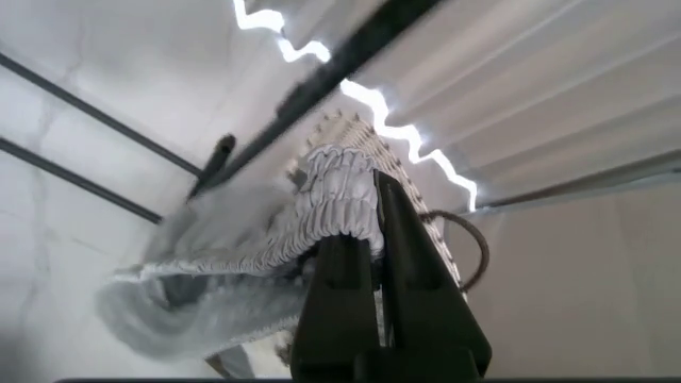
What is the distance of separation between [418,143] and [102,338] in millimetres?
1123

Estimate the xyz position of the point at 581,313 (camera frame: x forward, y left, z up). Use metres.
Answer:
(0.902, -0.644, -0.321)

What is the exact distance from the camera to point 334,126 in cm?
56.1

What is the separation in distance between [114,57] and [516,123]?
1147mm

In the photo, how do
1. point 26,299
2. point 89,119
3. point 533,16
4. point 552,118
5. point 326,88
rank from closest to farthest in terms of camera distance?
point 326,88, point 26,299, point 89,119, point 533,16, point 552,118

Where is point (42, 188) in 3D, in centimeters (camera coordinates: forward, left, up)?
(64.3, 55.4, 0.5)

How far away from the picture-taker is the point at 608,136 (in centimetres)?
107.1

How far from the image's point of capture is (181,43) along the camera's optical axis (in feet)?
2.903

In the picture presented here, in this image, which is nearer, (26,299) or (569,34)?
(26,299)

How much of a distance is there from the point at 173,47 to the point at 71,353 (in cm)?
70.5

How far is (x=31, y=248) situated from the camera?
61.2 cm

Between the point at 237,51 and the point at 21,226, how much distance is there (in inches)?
25.66

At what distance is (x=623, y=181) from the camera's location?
1026 millimetres

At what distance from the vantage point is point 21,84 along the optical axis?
2.169ft

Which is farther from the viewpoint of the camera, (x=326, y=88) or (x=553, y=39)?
(x=553, y=39)

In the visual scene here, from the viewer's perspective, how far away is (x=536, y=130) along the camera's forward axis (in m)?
1.128

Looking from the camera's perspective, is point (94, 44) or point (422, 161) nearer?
point (94, 44)

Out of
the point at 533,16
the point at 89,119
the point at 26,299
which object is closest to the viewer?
the point at 26,299

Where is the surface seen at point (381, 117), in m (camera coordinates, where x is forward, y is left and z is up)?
(1.269, -0.161, 0.271)

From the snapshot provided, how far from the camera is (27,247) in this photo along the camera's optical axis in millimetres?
609

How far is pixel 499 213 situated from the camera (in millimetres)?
1223

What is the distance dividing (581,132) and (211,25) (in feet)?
3.832

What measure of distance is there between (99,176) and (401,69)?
88.7 centimetres
